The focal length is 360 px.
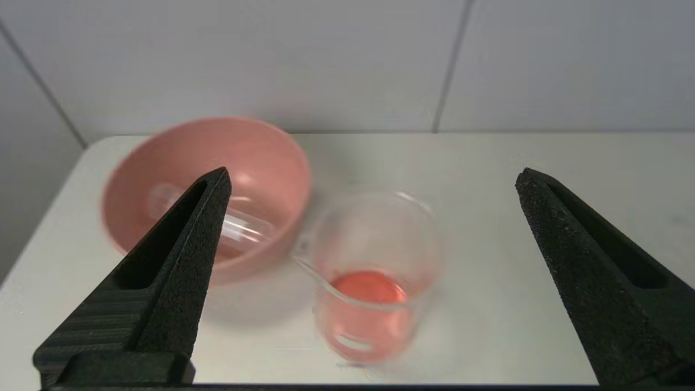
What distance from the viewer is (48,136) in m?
0.40

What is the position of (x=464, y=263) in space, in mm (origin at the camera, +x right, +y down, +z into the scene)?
(104, 60, 323)

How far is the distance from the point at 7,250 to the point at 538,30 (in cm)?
82.3

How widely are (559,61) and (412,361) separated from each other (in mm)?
315

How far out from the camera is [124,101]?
0.37 metres

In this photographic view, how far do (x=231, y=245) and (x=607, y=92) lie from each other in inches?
16.47

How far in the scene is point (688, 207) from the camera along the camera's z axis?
364 millimetres

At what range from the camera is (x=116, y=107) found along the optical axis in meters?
0.37

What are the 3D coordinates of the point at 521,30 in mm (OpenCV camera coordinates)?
(159, -152, 331)

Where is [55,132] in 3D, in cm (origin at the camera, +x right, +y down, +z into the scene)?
(-32.1, -6.9, 39.2)

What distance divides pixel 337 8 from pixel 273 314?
0.854 ft

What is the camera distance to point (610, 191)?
1.230ft

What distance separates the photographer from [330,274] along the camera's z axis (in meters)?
0.31

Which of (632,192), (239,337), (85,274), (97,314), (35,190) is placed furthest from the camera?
(35,190)

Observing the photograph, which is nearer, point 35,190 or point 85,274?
point 85,274

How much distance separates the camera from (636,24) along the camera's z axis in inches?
13.04

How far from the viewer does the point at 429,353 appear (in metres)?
0.28

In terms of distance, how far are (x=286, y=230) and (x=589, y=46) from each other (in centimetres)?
33.8

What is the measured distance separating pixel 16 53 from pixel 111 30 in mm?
93

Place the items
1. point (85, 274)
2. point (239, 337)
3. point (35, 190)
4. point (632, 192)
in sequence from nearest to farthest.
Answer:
point (239, 337) → point (85, 274) → point (632, 192) → point (35, 190)

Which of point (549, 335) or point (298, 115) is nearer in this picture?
point (549, 335)

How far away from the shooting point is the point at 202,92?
1.197 feet

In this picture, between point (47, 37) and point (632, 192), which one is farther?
point (632, 192)
